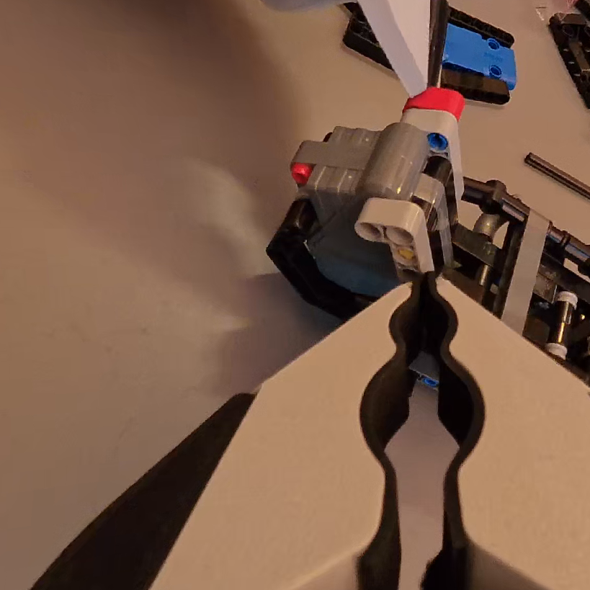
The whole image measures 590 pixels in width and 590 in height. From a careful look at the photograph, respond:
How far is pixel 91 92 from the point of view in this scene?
23.0cm

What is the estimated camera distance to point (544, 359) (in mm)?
95

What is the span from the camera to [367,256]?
0.159m

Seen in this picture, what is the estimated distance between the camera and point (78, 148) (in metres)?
0.220

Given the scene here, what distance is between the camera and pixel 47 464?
0.178 metres

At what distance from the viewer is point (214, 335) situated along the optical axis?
0.202m

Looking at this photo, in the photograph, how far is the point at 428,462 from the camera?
0.197m

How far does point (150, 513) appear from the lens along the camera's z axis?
0.078m
